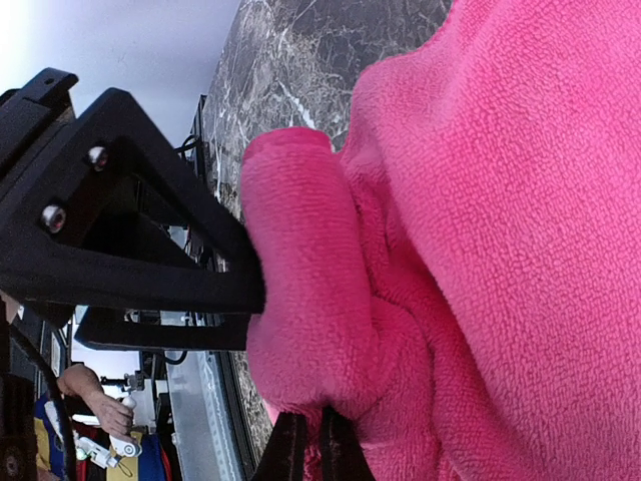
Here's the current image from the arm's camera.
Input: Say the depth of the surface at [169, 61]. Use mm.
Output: Roughly 460 mm from the viewpoint.
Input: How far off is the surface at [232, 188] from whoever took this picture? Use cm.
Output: Maybe 29.5 cm.
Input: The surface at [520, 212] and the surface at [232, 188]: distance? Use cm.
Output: Close to 26.1 cm.
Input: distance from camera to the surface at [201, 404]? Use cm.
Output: Close to 36.6 cm.
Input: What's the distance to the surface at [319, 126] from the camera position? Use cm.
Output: It's 17.0 cm away.
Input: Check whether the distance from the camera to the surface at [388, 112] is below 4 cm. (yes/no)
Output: no
